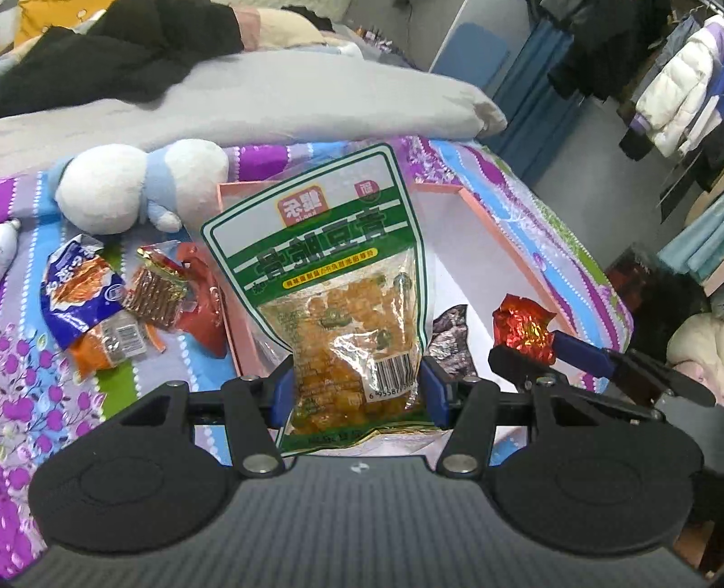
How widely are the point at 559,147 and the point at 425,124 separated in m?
1.817

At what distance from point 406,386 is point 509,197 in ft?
2.571

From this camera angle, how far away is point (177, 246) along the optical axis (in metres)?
0.339

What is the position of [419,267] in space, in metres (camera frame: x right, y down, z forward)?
(0.027, -0.008, 0.155)

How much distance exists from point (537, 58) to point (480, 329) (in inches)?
90.66

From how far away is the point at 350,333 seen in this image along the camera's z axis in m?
0.145

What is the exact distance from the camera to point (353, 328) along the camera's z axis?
5.73 inches

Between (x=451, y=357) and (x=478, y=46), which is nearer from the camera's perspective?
(x=451, y=357)

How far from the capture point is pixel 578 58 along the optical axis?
942 mm

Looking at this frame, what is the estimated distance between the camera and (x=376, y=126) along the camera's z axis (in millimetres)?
649

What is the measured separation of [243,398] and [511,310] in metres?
0.181

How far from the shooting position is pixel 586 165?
1822 millimetres

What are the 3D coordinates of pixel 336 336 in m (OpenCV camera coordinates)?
(-0.011, 0.022, 0.144)

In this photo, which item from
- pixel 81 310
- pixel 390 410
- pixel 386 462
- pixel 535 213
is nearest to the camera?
pixel 386 462

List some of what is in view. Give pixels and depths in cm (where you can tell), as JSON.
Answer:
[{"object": "blue-and-orange packet", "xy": [86, 298], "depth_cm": 25.2}, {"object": "red packet", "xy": [522, 327], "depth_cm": 20.5}, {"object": "flowered bedspread", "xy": [45, 362]}, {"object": "red wrapper", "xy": [203, 308], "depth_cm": 29.9}, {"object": "pink box", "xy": [469, 253], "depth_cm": 47.1}, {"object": "white-and-blue plush toy", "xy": [135, 190], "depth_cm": 30.9}]

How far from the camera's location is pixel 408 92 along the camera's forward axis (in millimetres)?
789

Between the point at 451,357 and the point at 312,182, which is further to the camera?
the point at 451,357

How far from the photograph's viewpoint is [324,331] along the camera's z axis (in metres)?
0.145
